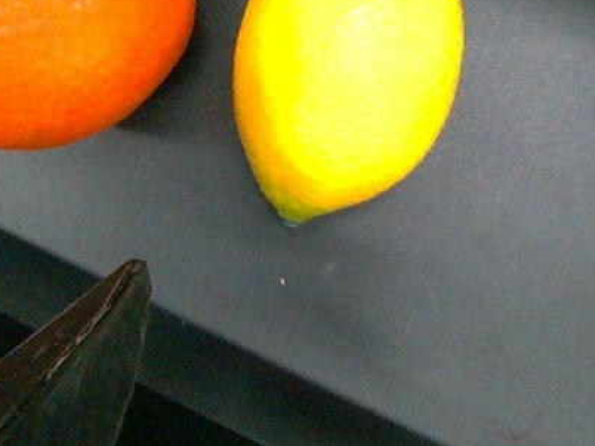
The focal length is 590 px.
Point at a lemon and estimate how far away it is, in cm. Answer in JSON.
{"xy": [347, 55], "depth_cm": 14.0}
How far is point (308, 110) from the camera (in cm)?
14.3
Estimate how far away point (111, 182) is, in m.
0.209
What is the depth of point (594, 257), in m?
0.202
